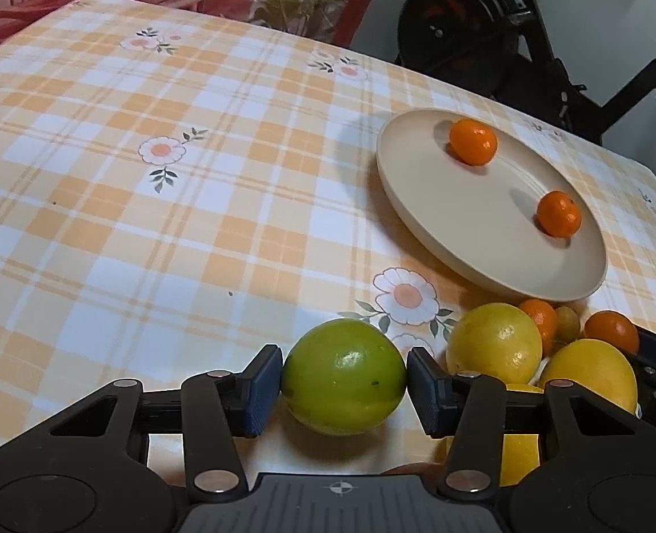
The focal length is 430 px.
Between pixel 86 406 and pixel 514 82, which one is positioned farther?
pixel 514 82

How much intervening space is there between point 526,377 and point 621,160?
525mm

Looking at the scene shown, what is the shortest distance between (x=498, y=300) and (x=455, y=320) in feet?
0.130

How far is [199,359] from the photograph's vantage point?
0.586 feet

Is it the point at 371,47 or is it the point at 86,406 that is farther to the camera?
the point at 371,47

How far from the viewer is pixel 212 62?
344 mm

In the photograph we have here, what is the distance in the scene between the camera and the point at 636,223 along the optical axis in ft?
1.270

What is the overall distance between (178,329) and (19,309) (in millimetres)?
81

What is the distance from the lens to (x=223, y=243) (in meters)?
0.222

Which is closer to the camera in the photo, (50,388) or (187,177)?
(50,388)

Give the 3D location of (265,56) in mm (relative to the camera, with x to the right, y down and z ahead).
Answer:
(-62, -202, 375)

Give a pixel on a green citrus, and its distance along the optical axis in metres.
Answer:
[344,385], 0.136 metres

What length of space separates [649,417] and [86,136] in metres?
0.371

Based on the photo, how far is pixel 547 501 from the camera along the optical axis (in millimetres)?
51

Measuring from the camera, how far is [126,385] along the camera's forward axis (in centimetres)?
9.5

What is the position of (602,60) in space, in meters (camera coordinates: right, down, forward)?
(0.920, -0.688, 1.097)

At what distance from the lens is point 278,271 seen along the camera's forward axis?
0.220 metres

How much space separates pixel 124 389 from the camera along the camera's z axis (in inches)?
3.65
